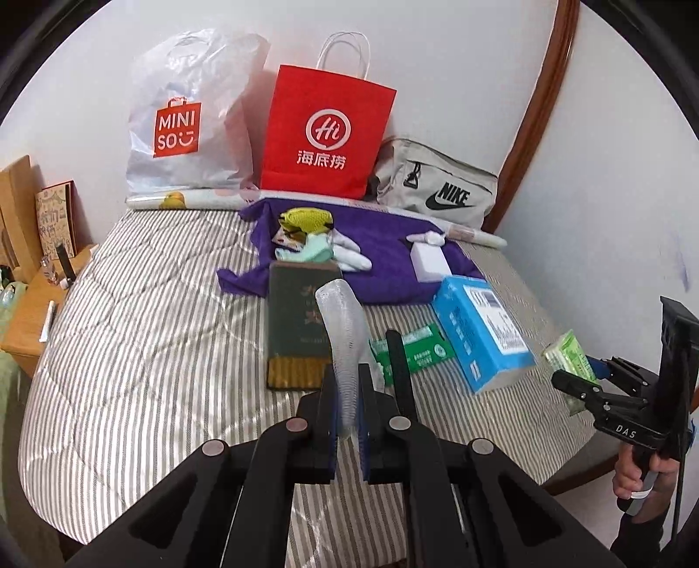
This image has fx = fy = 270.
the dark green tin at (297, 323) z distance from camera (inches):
8.6
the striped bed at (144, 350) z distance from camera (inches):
8.5
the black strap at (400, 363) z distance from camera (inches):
11.4
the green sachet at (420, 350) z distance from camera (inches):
12.4
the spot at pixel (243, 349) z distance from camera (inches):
10.2
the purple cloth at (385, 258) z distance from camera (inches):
17.1
